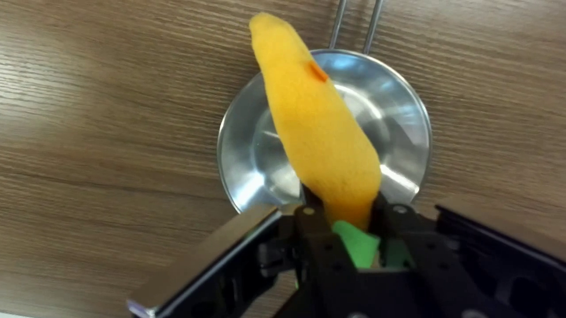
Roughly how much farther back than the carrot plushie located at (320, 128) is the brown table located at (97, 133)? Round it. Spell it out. Ten centimetres
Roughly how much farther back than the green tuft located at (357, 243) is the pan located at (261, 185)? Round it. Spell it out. Fifteen centimetres
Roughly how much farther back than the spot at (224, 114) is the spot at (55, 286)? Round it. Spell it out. Eight centimetres
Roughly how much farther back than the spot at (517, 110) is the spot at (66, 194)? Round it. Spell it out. Four centimetres
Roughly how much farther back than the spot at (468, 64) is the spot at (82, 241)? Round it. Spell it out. Six centimetres
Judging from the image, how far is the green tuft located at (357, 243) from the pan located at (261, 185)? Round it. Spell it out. Fifteen centimetres
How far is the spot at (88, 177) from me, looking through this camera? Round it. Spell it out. Twenty-six centimetres
